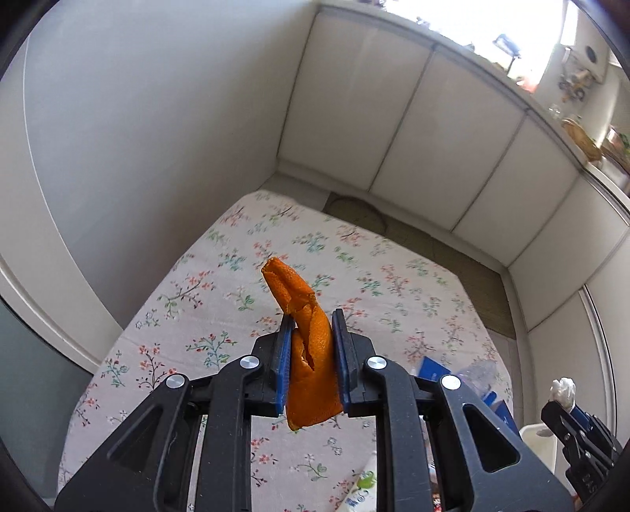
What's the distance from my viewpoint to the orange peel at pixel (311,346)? roughly 9.9 centimetres
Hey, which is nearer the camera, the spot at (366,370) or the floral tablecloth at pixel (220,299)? the spot at (366,370)
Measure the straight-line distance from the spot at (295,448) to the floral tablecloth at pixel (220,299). roughly 19.1 centimetres
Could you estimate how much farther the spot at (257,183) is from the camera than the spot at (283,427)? roughly 65.6 centimetres
